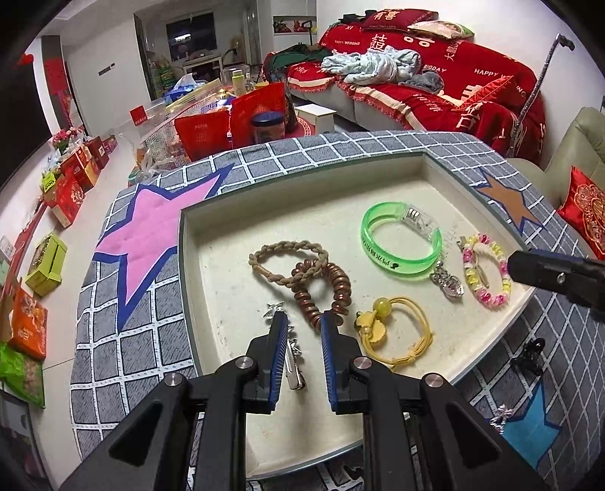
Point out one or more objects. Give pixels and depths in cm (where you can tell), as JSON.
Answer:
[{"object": "silver hair clip", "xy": [289, 352]}, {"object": "tray", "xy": [235, 211], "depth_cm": 20.6}]

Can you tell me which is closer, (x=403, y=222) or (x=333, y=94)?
(x=403, y=222)

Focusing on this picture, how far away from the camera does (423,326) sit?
0.14 meters

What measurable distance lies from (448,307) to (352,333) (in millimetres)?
83

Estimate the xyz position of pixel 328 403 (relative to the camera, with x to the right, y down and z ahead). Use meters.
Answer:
(0.014, 0.090, 0.124)

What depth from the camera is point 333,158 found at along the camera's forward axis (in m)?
0.30

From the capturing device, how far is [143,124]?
513mm

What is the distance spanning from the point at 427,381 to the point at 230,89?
107.9 centimetres

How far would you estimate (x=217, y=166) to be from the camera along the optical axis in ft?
0.96

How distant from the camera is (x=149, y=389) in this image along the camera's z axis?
4.87 inches

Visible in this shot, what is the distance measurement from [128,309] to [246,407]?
0.17 meters

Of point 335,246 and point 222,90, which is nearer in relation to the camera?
point 335,246

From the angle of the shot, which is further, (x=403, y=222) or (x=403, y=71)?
(x=403, y=71)

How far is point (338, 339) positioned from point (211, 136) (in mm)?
612

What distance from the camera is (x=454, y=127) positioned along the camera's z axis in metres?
0.69

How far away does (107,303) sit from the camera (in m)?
0.17

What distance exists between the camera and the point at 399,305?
0.527 feet

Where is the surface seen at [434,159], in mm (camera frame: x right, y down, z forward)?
(160, -123, 238)
